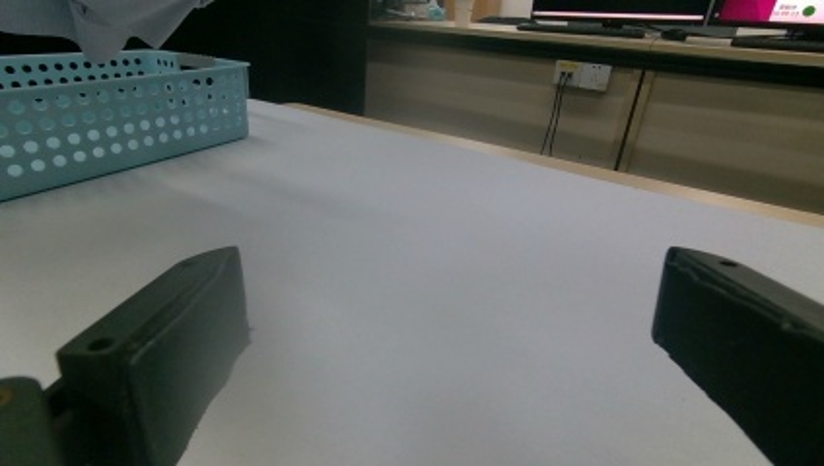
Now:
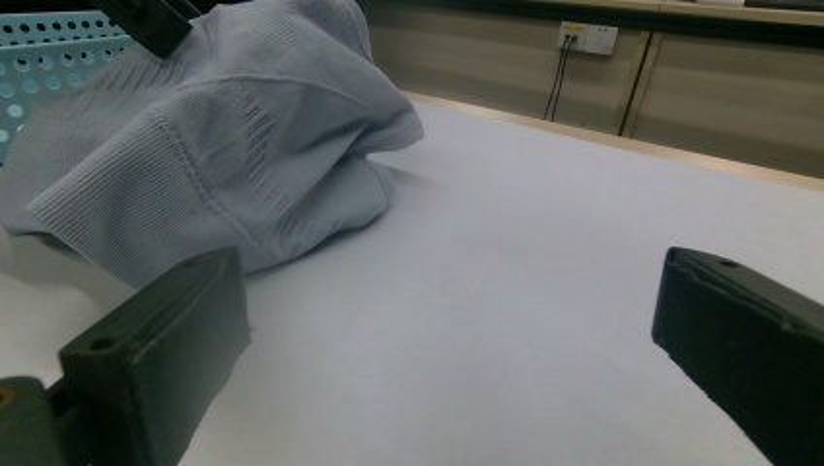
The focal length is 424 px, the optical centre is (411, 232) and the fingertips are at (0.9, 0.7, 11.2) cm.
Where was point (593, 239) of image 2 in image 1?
[588, 269]
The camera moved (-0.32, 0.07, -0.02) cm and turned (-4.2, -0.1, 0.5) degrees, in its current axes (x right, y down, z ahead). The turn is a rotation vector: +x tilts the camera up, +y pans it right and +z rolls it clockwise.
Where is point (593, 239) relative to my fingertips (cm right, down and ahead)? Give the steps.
Match in image 1: (588, 269)
Lens distortion: small
With the camera's turn undone = (588, 269) rotated by (4.2, 0.1, -0.5) degrees = (588, 236)
Parallax in x = 588 - 593 = -5 px, too small to triangulate
Depth by eye: about 27.4 cm
Right of the camera = (x - centre x) * depth / focal length = (593 - 411) * 27.4 / 424 = 11.8 cm
Down from the camera = (y - centre y) * depth / focal length = (239 - 232) * 27.4 / 424 = 0.5 cm
Offset = (right, down, depth) - fingertips = (11.8, 0.5, 27.4) - (0.9, 0.7, 11.2) = (10.9, -0.2, 16.2) cm
Would the fingertips close on that exact spot? no
